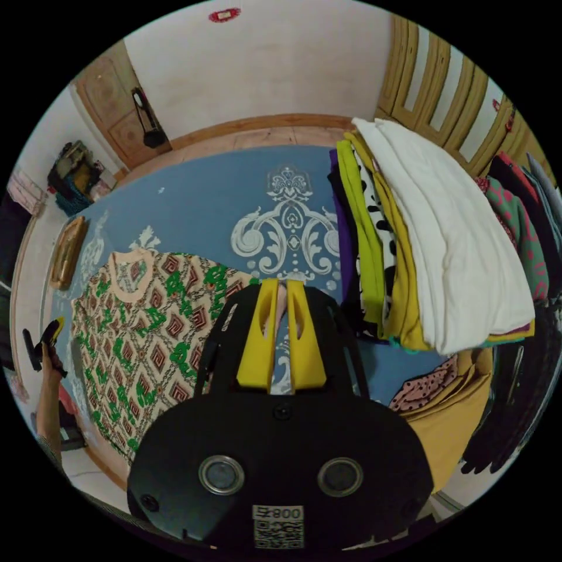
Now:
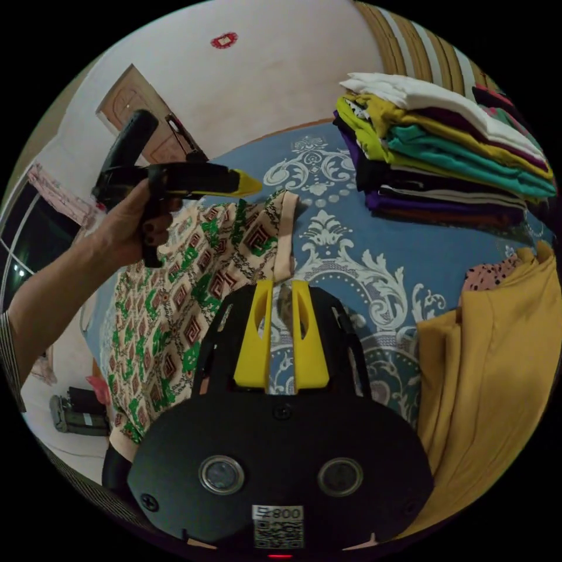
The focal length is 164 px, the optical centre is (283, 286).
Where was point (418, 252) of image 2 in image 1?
[372, 369]
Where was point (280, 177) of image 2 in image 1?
[252, 244]
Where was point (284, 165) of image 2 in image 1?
[257, 222]
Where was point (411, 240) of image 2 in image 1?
[371, 359]
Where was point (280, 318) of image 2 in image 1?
hidden
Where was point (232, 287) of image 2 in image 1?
hidden
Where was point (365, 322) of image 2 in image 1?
hidden
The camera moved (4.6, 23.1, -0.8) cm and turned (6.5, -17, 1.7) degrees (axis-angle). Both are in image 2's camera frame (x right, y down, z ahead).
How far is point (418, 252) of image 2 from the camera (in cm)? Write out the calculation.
Match in image 1: (372, 369)
Lens distortion: too large to triangulate
Estimated depth ≈ 19.3 cm
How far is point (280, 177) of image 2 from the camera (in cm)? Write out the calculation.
Match in image 1: (252, 244)
Lens distortion: too large to triangulate
Estimated depth ≈ 37.5 cm
